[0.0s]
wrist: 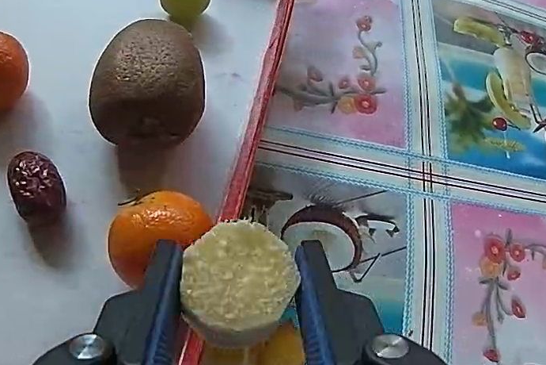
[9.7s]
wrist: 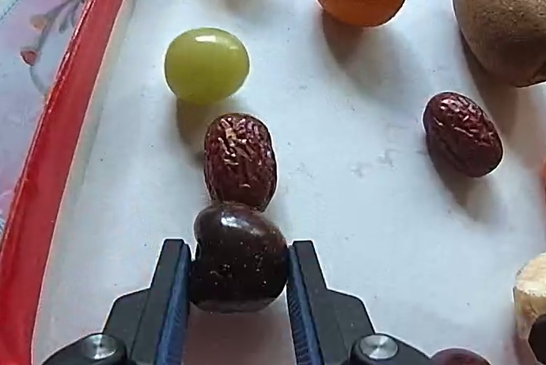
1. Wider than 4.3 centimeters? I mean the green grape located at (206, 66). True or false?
False.
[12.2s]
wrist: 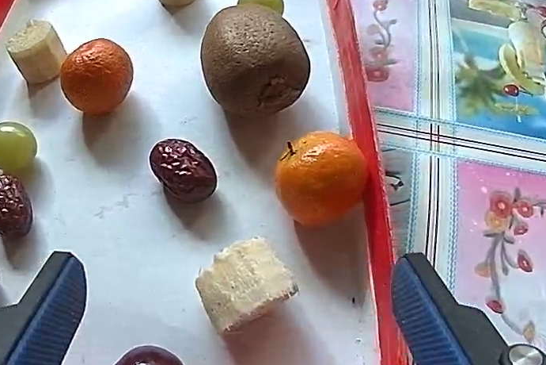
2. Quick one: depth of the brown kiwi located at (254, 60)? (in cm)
20.3 centimeters.
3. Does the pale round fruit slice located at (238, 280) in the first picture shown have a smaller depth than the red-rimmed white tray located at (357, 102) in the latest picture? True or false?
True.
